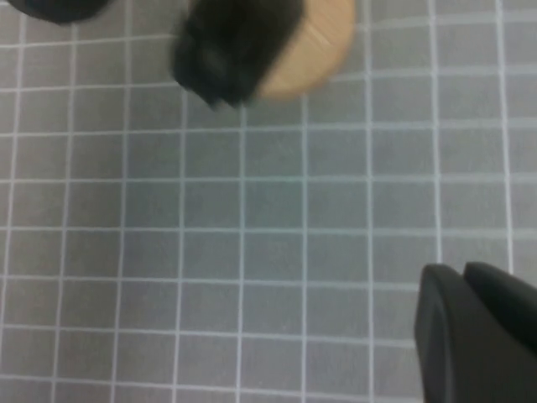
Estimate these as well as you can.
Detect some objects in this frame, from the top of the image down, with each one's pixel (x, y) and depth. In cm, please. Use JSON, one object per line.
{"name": "round wooden disc", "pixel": [321, 43], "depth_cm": 38.5}
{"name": "black object", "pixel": [223, 49], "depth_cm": 23.2}

